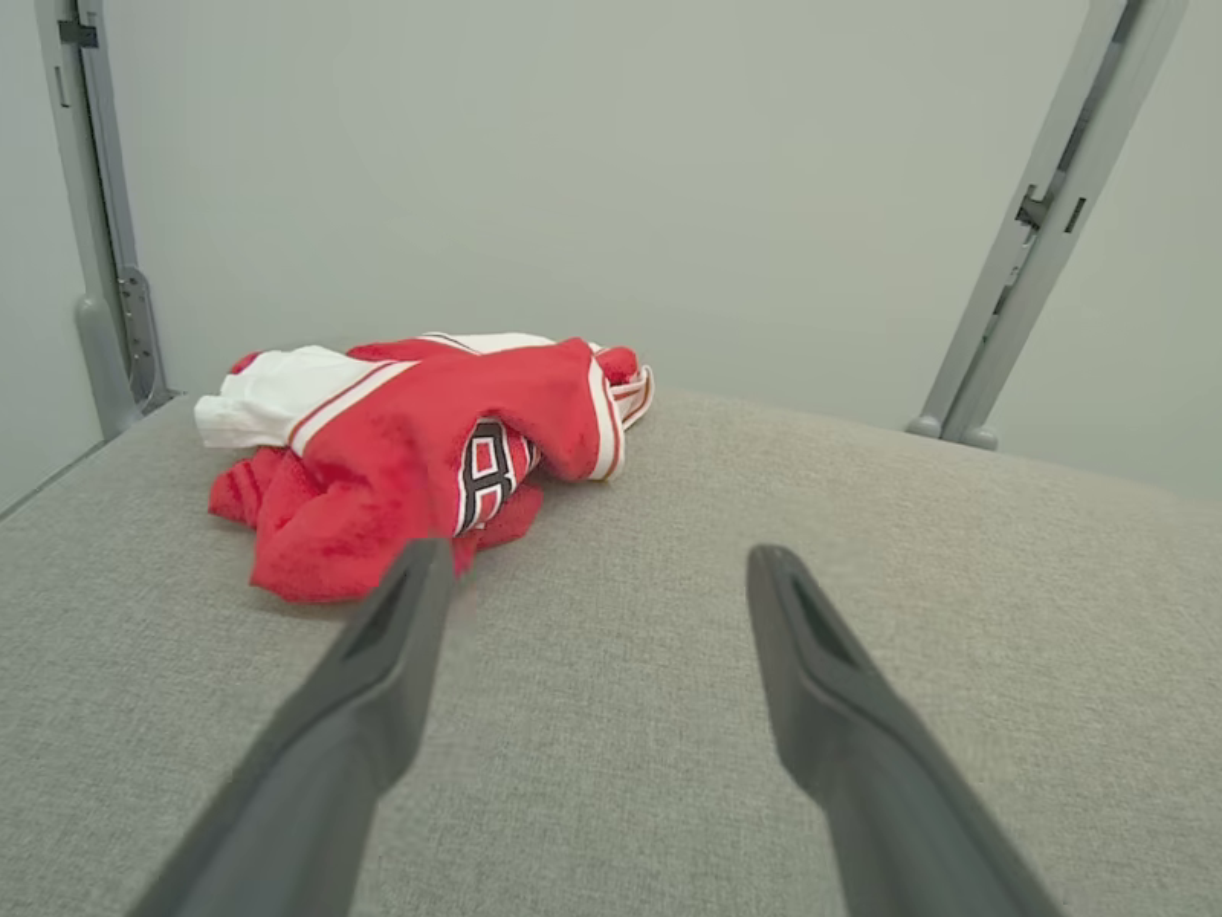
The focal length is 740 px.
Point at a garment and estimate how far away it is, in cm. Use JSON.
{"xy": [400, 433], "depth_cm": 29.4}
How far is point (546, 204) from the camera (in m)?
0.80
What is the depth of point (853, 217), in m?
0.76
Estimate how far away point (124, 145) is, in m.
0.81
